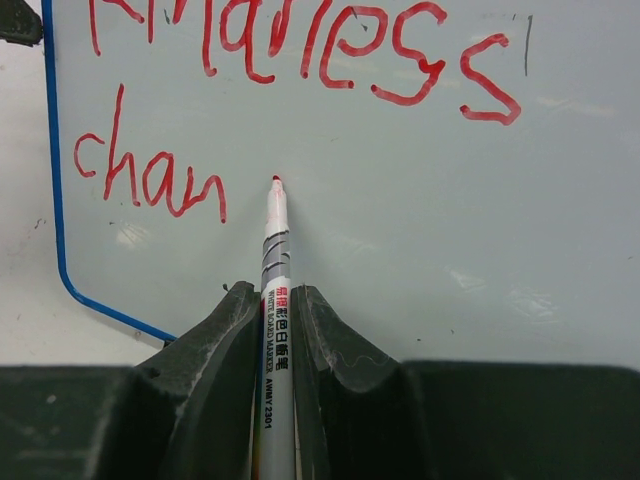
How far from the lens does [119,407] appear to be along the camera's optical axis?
29mm

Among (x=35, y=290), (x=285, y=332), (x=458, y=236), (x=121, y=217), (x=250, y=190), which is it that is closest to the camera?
(x=285, y=332)

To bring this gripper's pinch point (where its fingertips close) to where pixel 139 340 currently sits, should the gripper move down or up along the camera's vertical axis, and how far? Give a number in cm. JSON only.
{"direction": "down", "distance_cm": 4.6}

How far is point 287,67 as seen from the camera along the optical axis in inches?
6.78

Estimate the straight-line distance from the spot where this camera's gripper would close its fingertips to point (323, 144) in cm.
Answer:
6.7

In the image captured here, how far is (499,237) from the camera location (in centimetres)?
17.0

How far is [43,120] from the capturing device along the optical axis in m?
0.356

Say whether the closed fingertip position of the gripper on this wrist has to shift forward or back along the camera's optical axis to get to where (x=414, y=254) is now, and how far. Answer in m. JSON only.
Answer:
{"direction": "forward", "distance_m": 0.034}

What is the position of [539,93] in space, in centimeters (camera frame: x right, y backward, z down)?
(7.3, -15.0, -4.9)

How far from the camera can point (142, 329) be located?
9.71 inches

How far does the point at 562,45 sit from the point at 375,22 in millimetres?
61

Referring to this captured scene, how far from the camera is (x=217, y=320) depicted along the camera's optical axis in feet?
0.334

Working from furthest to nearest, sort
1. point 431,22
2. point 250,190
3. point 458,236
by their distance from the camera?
point 250,190
point 458,236
point 431,22

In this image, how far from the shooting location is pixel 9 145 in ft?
1.130

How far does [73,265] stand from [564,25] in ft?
0.859

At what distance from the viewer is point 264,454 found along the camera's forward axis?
0.097 metres

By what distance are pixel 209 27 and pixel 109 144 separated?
3.20 inches

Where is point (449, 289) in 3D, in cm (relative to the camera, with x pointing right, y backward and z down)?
(5.3, -18.3, 2.0)

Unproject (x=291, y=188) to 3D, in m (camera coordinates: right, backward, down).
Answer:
(-0.013, -0.190, -0.023)

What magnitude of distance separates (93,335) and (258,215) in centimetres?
15.6

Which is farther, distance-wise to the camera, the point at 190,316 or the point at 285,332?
the point at 190,316

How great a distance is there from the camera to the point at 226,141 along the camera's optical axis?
19.2 cm

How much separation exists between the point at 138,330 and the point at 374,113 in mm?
201

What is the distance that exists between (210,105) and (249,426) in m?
0.138

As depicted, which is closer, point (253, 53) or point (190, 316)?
point (253, 53)

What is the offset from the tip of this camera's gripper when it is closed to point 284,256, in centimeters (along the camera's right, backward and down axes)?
(0.3, -0.2, -1.2)

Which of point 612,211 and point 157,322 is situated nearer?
point 612,211
